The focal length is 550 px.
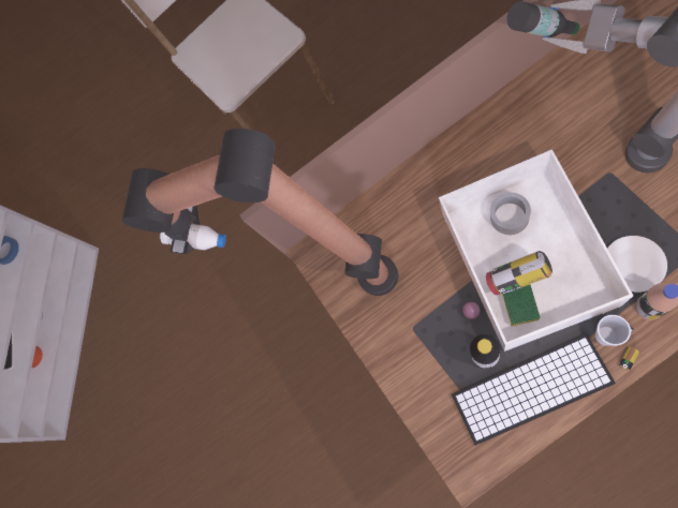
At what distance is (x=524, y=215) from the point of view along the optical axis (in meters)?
1.43

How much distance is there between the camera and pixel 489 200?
1470 millimetres

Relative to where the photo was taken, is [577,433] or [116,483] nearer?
[577,433]

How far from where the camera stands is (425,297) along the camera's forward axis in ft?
4.75

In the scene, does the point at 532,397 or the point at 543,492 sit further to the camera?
the point at 543,492

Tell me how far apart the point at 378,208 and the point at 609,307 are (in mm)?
648

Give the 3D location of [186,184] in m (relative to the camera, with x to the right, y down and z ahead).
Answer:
(-0.247, -0.112, 0.896)

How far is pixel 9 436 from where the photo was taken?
85.35 inches

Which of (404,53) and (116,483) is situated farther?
(404,53)

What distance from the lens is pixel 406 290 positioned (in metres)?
1.47

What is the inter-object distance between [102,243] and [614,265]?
7.412 ft

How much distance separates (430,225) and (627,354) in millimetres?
574

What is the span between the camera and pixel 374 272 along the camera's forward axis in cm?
127.5

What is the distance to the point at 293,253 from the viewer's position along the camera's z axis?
158.2 centimetres

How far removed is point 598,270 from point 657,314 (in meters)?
0.18

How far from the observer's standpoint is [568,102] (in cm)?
149.6

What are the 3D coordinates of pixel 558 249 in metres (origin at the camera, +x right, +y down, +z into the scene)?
(0.560, -0.012, 1.387)
